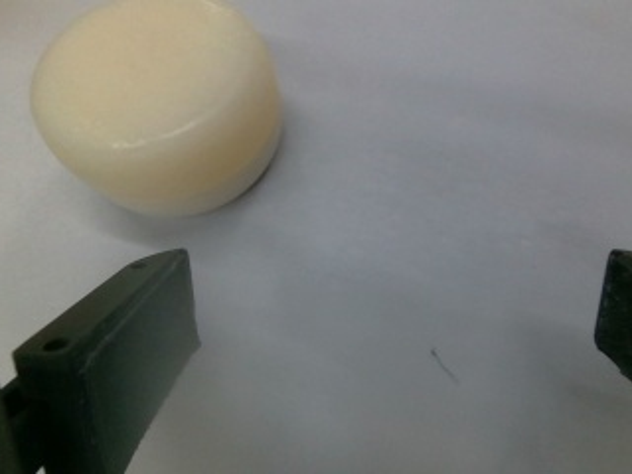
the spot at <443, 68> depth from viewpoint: 15.2 centimeters
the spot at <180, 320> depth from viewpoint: 8.9 centimeters
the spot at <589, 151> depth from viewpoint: 13.3 centimeters
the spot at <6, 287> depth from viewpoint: 14.2 centimeters
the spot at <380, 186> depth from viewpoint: 13.8 centimeters
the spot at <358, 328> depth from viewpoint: 12.2 centimeters
